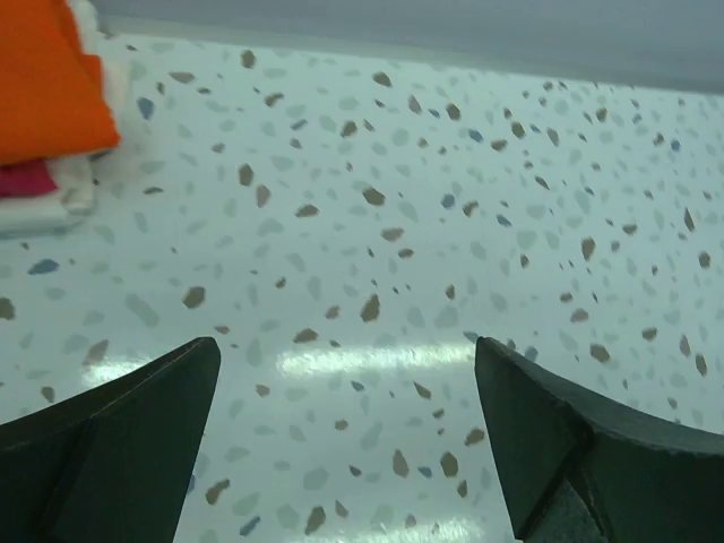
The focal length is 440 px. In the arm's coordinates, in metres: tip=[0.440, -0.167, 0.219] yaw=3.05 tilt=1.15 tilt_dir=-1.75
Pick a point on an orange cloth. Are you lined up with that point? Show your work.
Orange cloth: pixel (53, 110)
Where the gripper would land, going straight down: (305, 384)
Error right in the picture ≈ -0.178 m
Error up in the picture ≈ 0.170 m
Picture right, in the arm's axes = (cos(yaw), sin(yaw)) = (cos(3.05), sin(3.05)) = (-0.996, 0.091)
Picture up, in the arm's axes = (-sin(yaw), cos(yaw)) = (-0.091, -0.996)
Move = error right × picture right + error up × picture up = -0.178 × (-0.996, 0.091) + 0.170 × (-0.091, -0.996) = (0.162, -0.186) m
Target = tip + move = (0.440, -0.167) + (0.162, -0.186) = (0.602, -0.353) m
Length of the move = √(0.162² + (-0.186)²) = 0.247 m
Lined up (within 0.02 m)? 0.247 ≥ 0.02, so no
